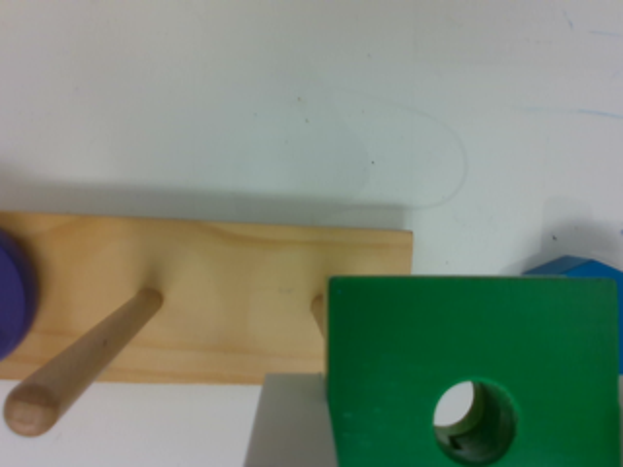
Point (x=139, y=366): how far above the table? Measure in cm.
It's 1.8 cm up.
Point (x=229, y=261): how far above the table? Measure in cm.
Its height is 1.9 cm.
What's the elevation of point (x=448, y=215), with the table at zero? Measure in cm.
It's 0.0 cm up.
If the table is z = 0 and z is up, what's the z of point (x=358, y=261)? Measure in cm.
It's 1.9 cm up.
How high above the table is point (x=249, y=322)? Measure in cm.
Its height is 1.9 cm.
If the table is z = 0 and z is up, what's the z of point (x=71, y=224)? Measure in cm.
Its height is 1.9 cm.
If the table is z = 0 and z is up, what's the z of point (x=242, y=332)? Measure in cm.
It's 1.8 cm up.
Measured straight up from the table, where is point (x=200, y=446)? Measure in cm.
It's 0.0 cm up.
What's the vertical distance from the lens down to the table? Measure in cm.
The camera is at 33.5 cm.
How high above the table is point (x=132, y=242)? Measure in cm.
It's 1.9 cm up.
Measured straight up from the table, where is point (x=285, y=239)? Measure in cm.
Its height is 2.0 cm.
